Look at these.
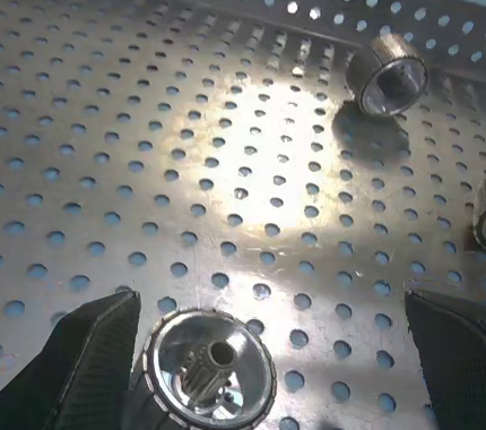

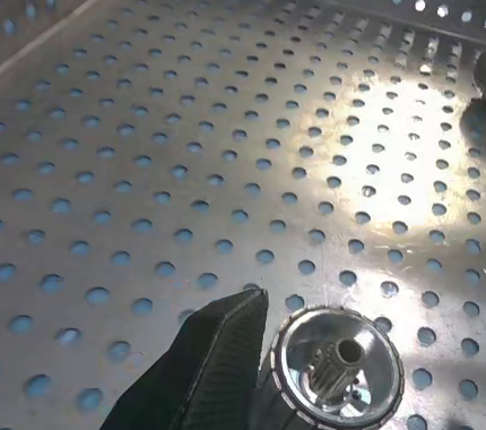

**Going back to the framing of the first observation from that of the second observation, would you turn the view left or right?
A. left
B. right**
B

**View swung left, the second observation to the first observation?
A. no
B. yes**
A

